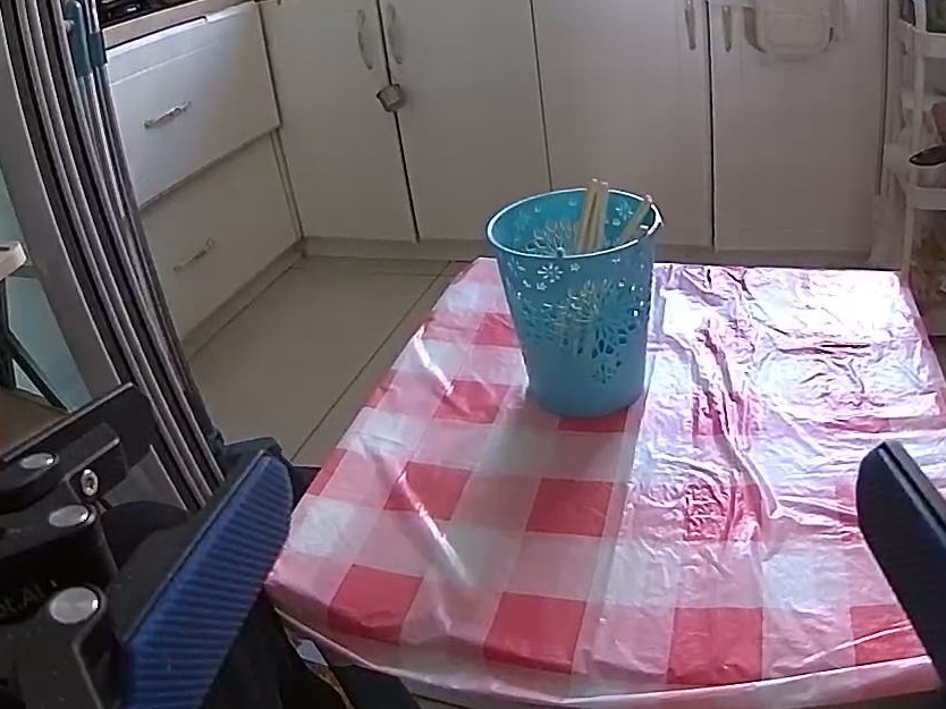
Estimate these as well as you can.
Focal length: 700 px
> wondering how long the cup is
19.5 centimeters.
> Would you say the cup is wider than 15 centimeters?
No.
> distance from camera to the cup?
51.9 centimeters.
